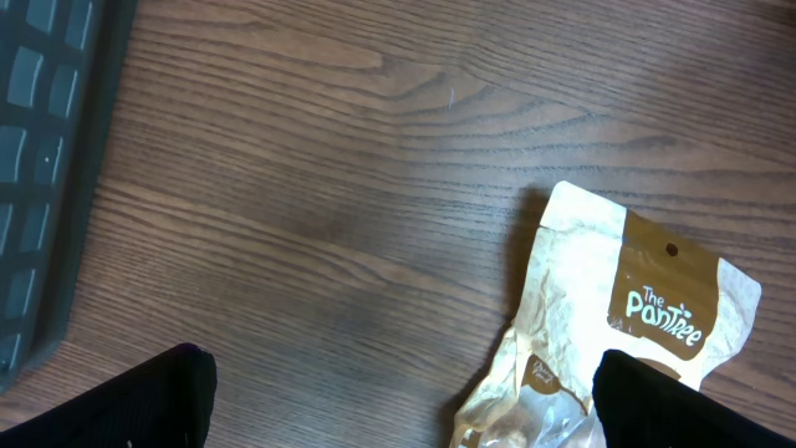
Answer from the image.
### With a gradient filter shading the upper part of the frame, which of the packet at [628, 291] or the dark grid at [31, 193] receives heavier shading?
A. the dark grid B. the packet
A

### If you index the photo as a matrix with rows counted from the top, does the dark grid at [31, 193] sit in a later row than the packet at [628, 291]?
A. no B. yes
A

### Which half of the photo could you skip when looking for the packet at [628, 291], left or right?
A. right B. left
B

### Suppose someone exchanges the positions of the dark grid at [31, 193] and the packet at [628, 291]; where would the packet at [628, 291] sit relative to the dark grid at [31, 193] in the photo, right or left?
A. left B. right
A

